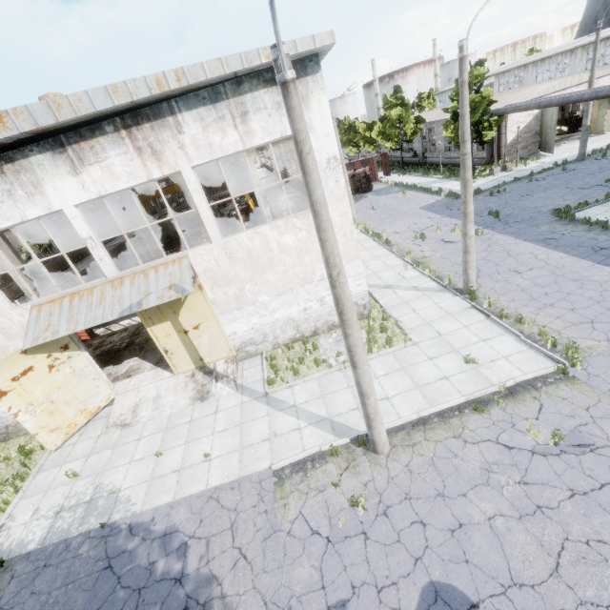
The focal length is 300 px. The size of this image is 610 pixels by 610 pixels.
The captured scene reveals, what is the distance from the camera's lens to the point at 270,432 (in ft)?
32.7

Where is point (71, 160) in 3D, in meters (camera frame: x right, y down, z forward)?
(-7.33, -4.54, 9.59)

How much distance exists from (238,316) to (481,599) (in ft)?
35.0

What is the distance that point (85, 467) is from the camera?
10930 mm

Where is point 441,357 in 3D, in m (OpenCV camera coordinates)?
(4.78, 1.85, 10.65)

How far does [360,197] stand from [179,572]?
1401 inches

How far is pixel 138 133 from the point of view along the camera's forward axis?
9586mm

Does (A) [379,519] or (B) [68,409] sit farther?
(B) [68,409]

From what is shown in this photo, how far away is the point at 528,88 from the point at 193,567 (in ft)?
150

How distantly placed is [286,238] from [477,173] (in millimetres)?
26131

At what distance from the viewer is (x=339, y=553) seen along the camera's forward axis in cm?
662

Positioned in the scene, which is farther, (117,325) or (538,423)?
(117,325)

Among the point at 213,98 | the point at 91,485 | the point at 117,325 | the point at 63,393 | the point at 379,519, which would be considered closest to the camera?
the point at 379,519

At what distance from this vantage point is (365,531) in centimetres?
678

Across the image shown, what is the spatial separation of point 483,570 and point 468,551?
0.34 meters

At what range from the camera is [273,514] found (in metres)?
7.71

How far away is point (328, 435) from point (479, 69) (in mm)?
31030

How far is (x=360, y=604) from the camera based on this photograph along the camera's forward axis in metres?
5.82

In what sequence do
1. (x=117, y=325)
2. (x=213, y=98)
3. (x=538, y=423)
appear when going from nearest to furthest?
(x=538, y=423) → (x=213, y=98) → (x=117, y=325)

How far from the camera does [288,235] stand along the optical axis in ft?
38.6

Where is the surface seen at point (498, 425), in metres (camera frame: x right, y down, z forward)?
(5.09, 3.18, 8.05)

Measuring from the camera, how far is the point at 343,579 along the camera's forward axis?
6.21 m
